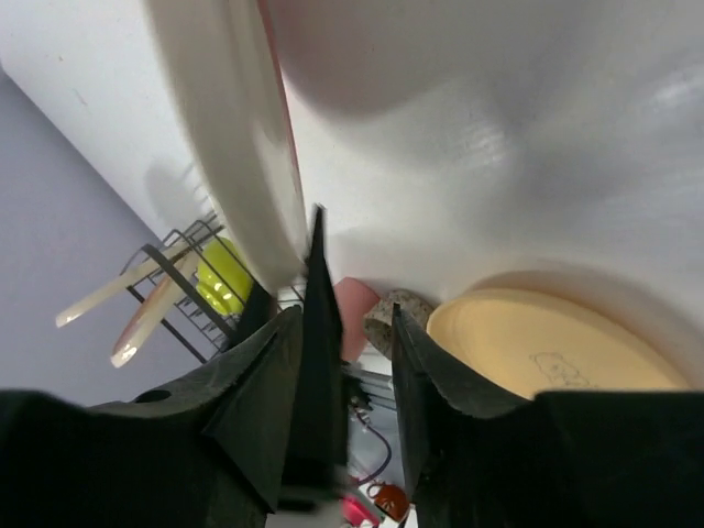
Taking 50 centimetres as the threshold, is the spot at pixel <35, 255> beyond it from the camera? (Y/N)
Y
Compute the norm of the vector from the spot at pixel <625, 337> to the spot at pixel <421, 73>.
Best guess: 18.3 centimetres.
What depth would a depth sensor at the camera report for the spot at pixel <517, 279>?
28.9 centimetres or so.
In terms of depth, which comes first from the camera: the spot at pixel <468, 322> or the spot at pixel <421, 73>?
Going with the spot at pixel <421, 73>.
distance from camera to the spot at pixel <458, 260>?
Maybe 31.5 centimetres.
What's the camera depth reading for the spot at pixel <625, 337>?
About 23.8 centimetres from the camera.
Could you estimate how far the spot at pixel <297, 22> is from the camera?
The depth is 25.7 centimetres.
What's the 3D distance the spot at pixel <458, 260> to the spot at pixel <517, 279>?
Somewhere around 4.5 centimetres.
